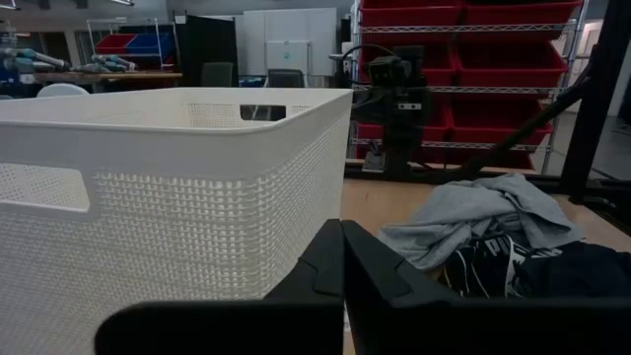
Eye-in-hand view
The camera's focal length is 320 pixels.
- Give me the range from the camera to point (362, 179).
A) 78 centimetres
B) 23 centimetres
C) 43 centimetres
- A
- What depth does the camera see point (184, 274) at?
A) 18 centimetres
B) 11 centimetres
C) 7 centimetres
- A
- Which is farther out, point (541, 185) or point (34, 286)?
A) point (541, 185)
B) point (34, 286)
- A
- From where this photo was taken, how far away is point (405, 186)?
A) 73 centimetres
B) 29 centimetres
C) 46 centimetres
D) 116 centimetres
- A
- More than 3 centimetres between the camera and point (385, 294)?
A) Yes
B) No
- A
